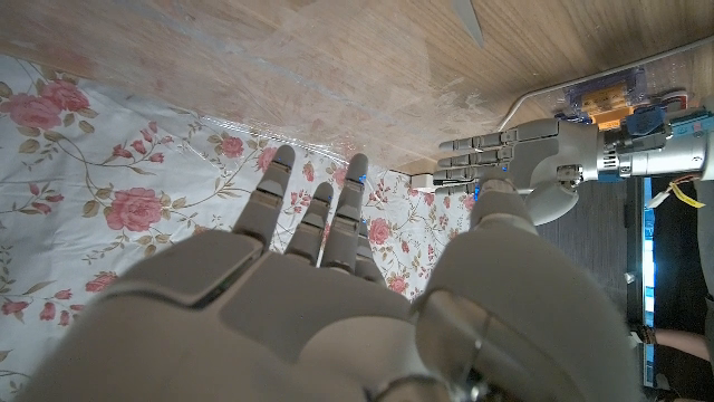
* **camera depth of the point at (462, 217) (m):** 1.056
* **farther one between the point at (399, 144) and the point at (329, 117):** point at (399, 144)
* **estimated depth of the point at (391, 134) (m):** 0.542
